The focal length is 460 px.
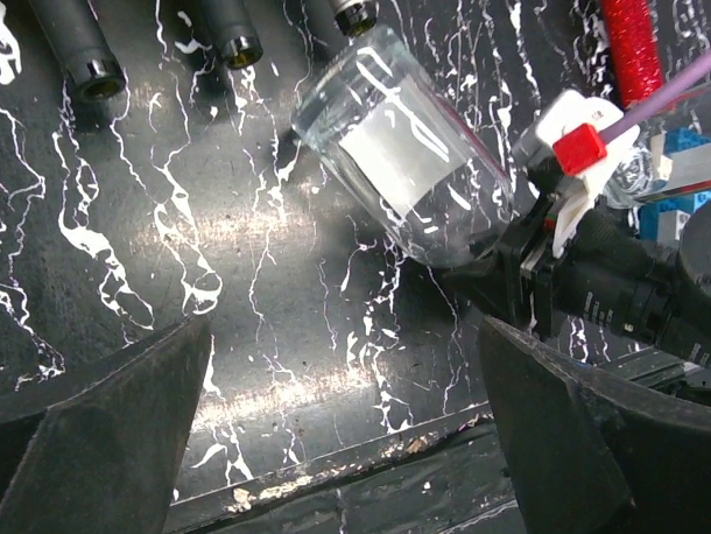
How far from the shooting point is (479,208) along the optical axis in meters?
0.311

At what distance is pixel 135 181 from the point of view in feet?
0.974

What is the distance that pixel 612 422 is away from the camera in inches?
2.99

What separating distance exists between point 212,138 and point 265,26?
0.329 ft

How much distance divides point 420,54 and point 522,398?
0.362 m

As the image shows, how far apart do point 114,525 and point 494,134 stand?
0.422 metres

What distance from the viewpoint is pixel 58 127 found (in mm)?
281

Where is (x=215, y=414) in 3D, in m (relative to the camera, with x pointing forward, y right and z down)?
(0.304, -0.094, 0.099)

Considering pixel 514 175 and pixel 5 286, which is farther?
pixel 514 175

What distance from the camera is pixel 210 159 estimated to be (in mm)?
319

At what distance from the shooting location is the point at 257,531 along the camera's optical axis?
311 millimetres

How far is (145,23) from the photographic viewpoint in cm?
30.9

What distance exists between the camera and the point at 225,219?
31.9 cm

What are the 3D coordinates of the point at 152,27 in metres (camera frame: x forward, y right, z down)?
(0.310, -0.140, -0.164)

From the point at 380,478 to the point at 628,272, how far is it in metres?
0.231

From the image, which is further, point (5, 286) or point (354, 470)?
point (354, 470)

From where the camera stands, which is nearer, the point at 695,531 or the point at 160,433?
the point at 695,531
